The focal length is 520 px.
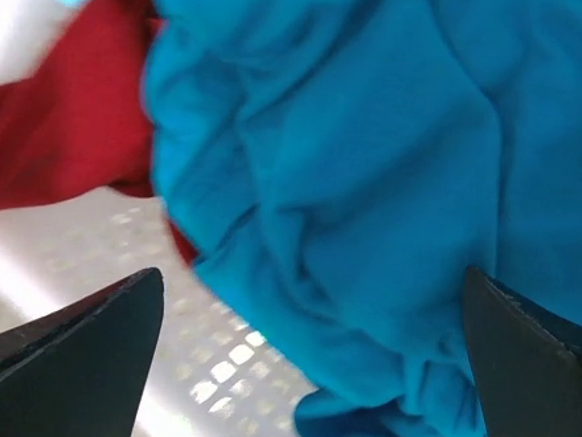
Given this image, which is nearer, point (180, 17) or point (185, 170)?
point (180, 17)

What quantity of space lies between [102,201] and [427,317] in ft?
0.700

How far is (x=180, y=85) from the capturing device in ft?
0.545

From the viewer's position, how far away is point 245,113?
160mm

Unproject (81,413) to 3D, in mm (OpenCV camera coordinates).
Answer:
(-41, 38, 104)

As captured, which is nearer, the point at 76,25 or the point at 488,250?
the point at 488,250

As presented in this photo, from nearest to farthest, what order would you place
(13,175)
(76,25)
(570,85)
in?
(570,85), (76,25), (13,175)

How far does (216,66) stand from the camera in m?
0.163

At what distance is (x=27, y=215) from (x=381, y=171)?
0.501ft

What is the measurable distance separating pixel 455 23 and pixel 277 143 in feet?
0.203

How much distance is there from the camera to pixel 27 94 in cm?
18.5

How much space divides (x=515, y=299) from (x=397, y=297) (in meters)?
0.040

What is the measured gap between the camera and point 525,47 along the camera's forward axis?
0.459 feet

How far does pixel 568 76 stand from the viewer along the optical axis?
137mm

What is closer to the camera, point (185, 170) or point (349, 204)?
point (349, 204)

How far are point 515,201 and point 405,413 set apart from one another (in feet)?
0.280

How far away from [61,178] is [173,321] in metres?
0.122

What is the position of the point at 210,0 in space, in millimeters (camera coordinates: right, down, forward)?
(-22, -60, 145)

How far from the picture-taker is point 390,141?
144mm

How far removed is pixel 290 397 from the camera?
0.273 meters

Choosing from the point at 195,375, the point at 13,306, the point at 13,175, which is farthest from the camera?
the point at 13,306

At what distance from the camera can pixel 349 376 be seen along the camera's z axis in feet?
0.553

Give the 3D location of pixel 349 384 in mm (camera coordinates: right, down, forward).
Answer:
(19, 54, 169)
